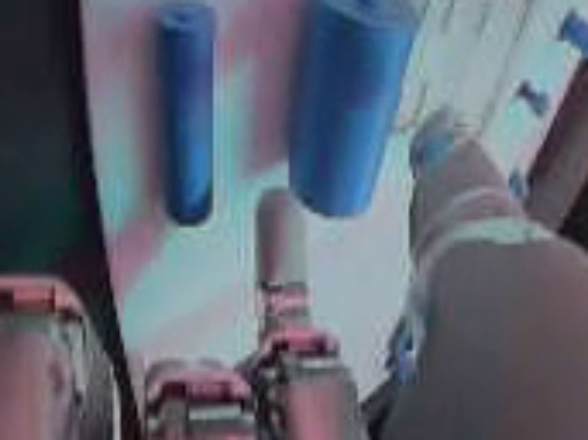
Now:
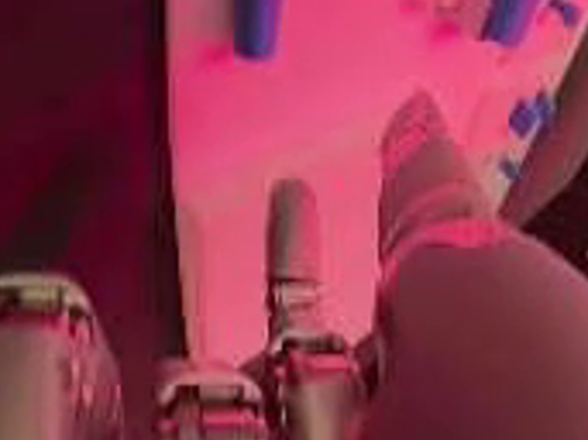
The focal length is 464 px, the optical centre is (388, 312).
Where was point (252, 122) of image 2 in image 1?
[197, 267]
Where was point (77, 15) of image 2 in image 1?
[1, 197]
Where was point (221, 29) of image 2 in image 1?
[154, 189]
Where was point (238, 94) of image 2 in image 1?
[180, 245]
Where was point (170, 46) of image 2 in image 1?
[100, 215]
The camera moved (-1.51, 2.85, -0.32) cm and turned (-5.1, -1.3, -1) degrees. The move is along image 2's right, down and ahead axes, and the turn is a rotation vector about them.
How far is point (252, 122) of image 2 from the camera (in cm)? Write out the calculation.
Match in image 1: (197, 267)
Lens distortion: too large to triangulate
Estimated depth ≈ 16.5 cm
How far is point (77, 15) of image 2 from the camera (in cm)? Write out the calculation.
Match in image 1: (1, 197)
Lens distortion: too large to triangulate
Estimated depth ≈ 9.5 cm
